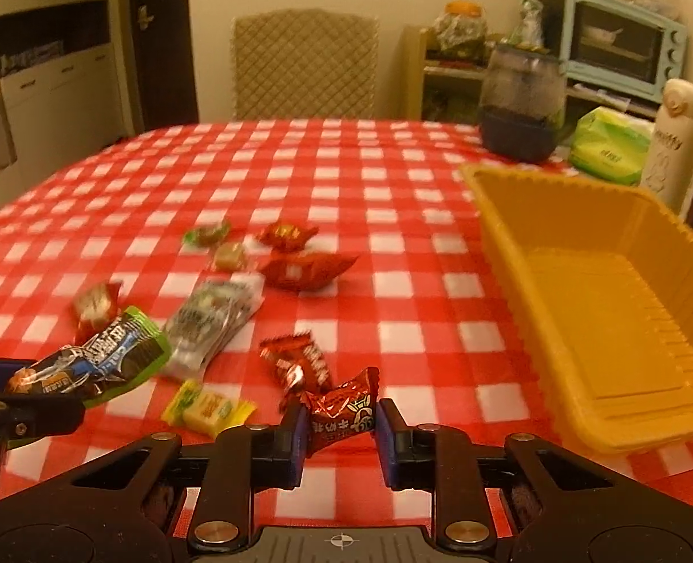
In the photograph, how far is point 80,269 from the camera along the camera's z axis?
0.334 m

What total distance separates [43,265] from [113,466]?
1.194 feet

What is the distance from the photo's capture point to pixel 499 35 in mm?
1192

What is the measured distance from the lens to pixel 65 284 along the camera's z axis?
1.035 feet

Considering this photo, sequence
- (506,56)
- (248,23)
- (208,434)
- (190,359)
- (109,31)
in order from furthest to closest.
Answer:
(109,31)
(248,23)
(506,56)
(190,359)
(208,434)

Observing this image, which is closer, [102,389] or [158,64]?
[102,389]

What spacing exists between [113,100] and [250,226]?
3035mm

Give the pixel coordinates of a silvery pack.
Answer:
(211, 325)

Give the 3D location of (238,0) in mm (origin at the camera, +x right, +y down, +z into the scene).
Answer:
(-356, -957, 1189)

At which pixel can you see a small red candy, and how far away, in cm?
[343, 405], 13.5 cm

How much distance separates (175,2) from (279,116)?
218.5cm

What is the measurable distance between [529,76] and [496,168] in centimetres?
25.7

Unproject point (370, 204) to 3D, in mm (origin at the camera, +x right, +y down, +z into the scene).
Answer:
(24, -77, 423)

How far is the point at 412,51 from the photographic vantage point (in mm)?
1041

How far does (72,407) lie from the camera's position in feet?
0.469

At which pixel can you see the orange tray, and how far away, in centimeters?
[646, 428], 13.6 centimeters

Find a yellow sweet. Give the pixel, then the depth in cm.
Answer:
[208, 408], 21.0 cm

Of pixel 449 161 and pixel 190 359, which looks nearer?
pixel 190 359

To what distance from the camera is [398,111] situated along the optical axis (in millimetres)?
1404

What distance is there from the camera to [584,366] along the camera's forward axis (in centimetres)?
25.2

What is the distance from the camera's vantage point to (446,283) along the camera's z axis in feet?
1.051
